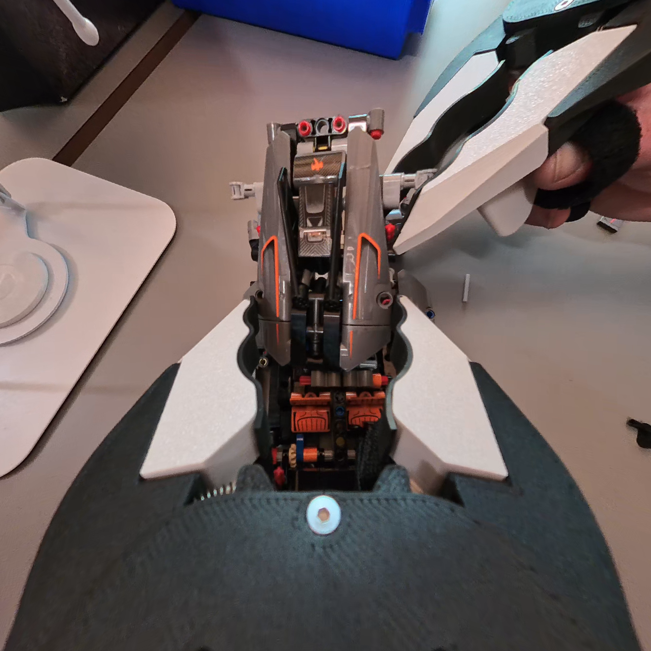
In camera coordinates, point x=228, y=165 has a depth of 246 mm.
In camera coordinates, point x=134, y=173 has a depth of 242 mm.
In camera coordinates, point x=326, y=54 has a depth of 292 mm.
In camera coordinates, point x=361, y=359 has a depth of 128 mm.
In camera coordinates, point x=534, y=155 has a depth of 102 mm.
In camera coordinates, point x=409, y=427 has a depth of 69 mm.
